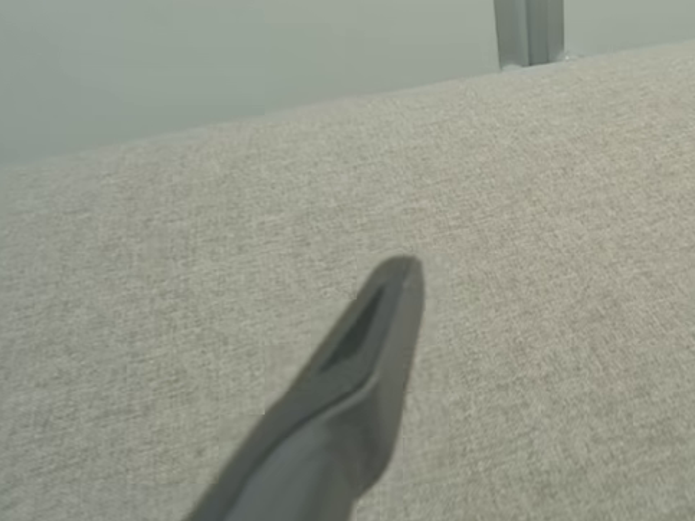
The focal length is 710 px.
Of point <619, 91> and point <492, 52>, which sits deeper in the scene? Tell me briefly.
Comparing point <492, 52> and point <619, 91>, the more distant object is point <492, 52>.
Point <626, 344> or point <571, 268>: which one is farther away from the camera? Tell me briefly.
Between point <571, 268> and point <626, 344>, the one that lies farther from the camera is point <571, 268>.
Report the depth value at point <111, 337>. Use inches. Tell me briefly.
Point <111, 337> is at a depth of 9 in.
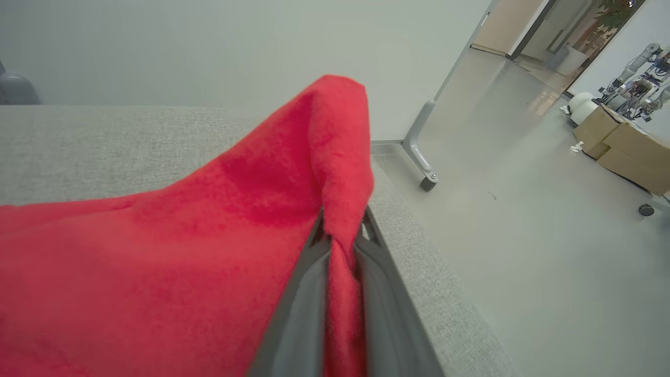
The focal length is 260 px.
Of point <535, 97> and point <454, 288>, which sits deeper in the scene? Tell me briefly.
Comparing point <454, 288> and point <535, 97>, the more distant object is point <535, 97>.
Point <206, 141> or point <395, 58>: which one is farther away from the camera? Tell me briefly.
Between point <395, 58> and point <206, 141>, the one that lies farther from the camera is point <395, 58>.
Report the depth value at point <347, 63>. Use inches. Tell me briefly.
Point <347, 63> is at a depth of 24 in.
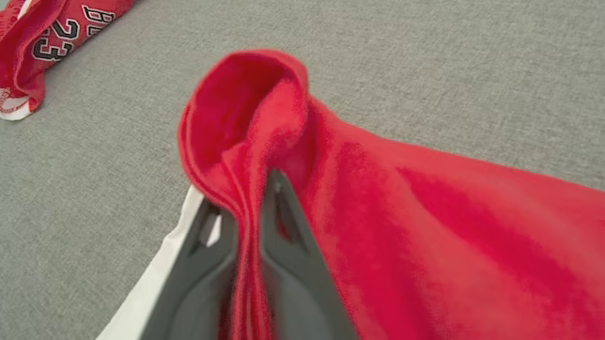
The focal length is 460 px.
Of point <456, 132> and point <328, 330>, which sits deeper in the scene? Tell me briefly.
Comparing point <328, 330> and point <456, 132>, the more distant object is point <456, 132>.
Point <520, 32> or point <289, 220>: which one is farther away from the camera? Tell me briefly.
Between point <289, 220> and point <520, 32>, the one that lies farther from the camera is point <520, 32>.
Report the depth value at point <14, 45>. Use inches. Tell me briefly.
Point <14, 45> is at a depth of 12 in.
